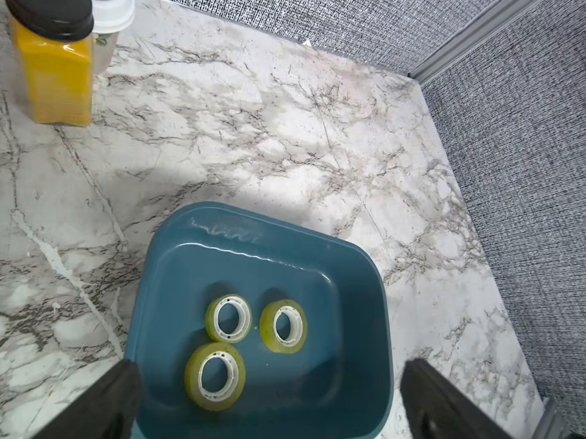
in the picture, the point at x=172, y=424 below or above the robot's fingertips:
below
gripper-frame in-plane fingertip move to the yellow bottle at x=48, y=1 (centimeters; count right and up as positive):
(-12.3, 11.3)
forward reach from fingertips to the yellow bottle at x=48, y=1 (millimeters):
132
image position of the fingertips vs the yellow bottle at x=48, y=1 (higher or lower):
lower
